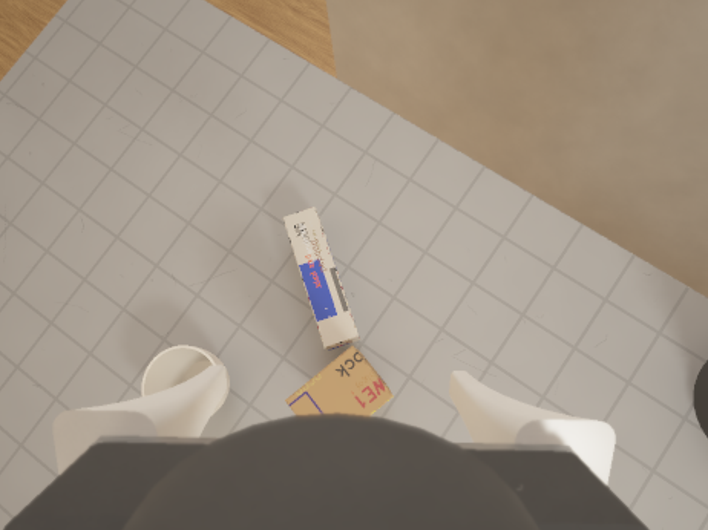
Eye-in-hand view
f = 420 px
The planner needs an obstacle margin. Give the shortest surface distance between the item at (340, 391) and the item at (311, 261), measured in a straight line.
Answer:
about 0.4 in
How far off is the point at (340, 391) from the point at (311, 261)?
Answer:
about 5.0 in
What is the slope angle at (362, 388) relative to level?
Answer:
about 0°
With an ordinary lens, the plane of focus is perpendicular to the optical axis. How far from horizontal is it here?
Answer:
about 14°
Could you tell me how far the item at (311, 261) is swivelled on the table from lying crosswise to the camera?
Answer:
about 71°
